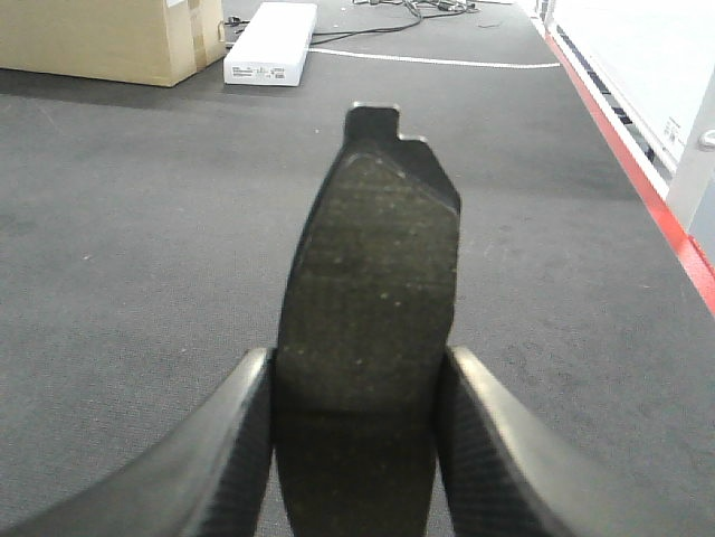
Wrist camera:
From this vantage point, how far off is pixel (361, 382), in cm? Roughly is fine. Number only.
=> 12
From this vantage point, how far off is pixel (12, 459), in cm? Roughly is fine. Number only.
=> 36
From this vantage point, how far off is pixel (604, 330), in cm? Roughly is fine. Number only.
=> 49
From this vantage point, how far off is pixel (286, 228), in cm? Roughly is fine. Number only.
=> 62
